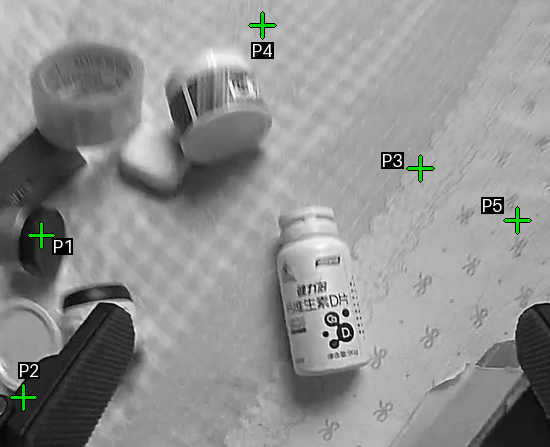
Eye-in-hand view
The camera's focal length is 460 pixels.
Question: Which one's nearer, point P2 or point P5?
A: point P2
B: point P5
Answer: A

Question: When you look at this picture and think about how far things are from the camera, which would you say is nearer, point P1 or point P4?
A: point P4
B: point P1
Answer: B

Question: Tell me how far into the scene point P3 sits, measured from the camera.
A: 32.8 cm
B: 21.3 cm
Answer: A

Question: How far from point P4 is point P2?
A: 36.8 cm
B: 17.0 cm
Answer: A

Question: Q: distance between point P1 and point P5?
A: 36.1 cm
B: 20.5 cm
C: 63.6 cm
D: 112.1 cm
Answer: A

